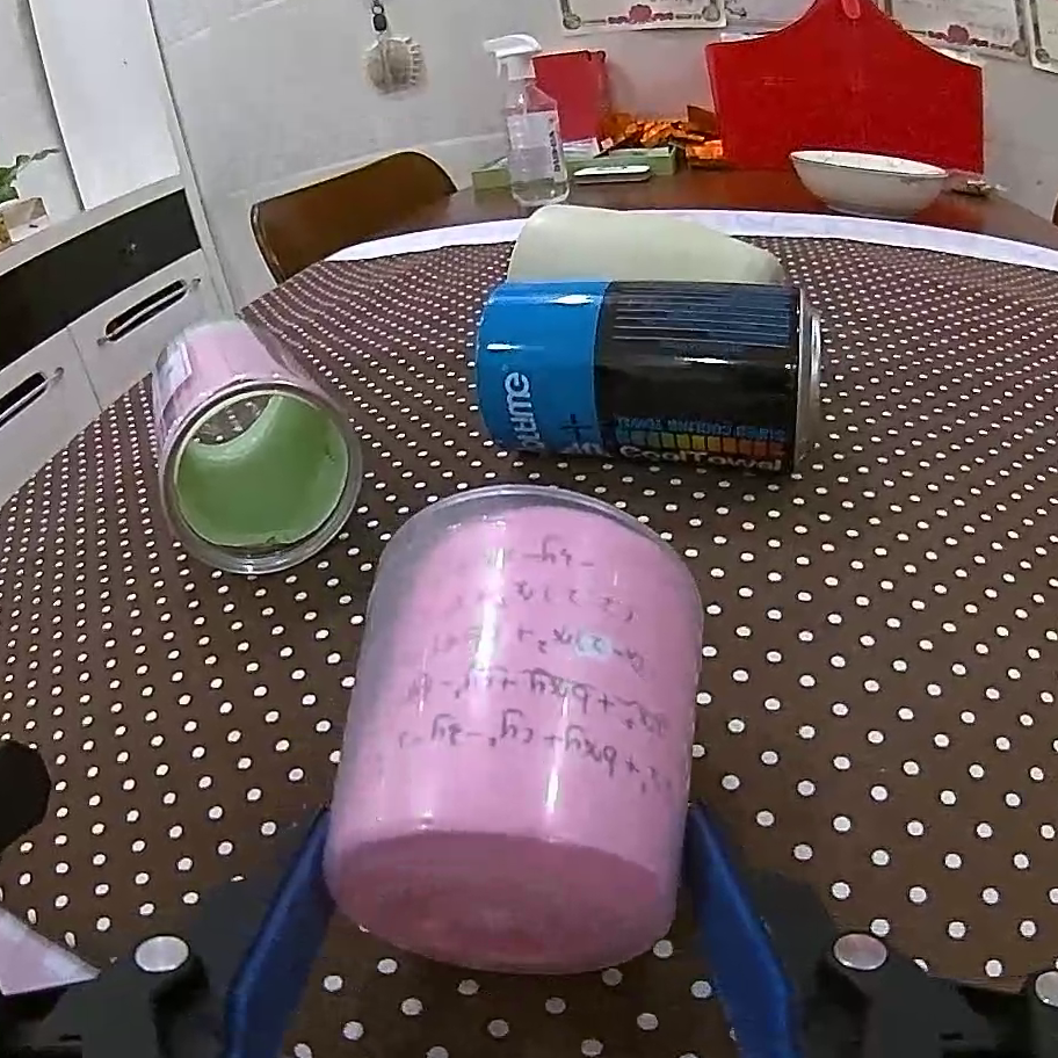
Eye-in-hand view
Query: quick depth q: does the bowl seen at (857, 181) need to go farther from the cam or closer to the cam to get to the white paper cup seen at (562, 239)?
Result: closer
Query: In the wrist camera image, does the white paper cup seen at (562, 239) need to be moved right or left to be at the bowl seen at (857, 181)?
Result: right
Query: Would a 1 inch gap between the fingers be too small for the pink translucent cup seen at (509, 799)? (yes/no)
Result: Yes.
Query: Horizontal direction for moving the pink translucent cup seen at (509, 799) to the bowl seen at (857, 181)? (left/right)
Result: right
